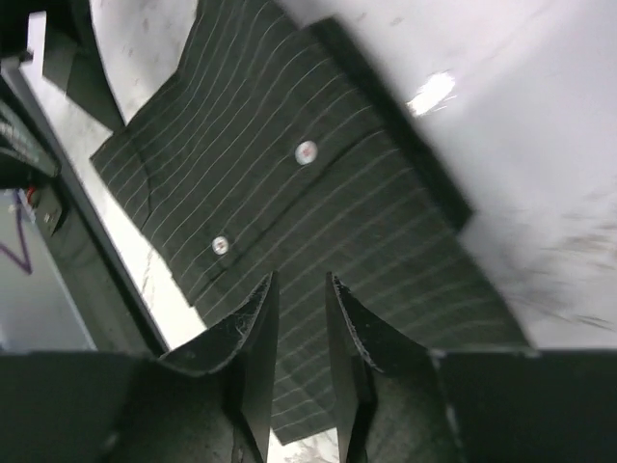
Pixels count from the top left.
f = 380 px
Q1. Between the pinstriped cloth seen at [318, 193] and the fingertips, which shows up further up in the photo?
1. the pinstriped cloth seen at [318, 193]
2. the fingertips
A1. 1.

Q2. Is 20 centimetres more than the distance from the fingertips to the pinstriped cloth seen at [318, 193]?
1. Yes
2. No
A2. 1.

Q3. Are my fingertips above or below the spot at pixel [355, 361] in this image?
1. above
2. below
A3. 1.

